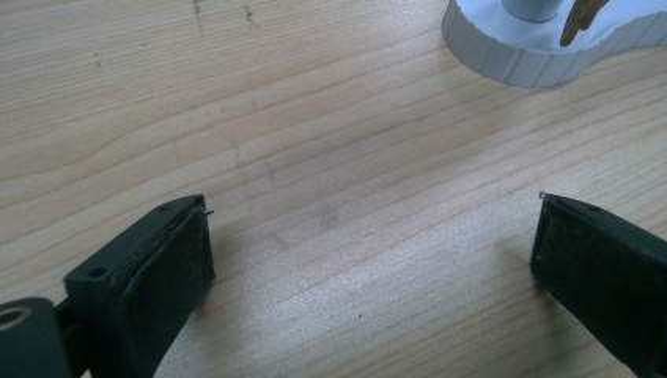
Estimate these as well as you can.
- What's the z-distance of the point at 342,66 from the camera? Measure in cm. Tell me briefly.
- The depth is 13.2cm.
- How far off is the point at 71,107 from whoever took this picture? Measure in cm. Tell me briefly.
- About 12.4cm from the camera.
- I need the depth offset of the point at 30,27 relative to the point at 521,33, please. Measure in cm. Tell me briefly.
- Something like 2.4cm.
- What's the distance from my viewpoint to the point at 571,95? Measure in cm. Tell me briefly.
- Around 12.4cm.
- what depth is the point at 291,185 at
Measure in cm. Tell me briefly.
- The depth is 10.9cm.
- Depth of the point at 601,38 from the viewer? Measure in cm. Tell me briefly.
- Depth: 11.6cm.
